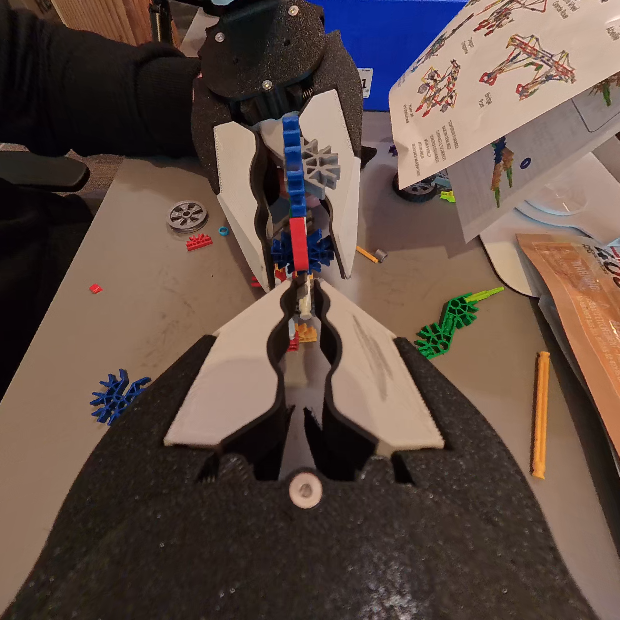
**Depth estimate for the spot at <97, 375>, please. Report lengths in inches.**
It's 7.7 inches away.

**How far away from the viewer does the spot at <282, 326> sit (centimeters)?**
Around 10.1 centimeters.

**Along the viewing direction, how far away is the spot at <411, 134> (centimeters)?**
The camera is 18.5 centimeters from the spot at <411, 134>.

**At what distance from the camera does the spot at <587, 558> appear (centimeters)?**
It's 15.0 centimeters away.

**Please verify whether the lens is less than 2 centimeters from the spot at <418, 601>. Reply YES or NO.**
NO.

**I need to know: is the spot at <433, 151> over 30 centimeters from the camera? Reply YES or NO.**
NO.

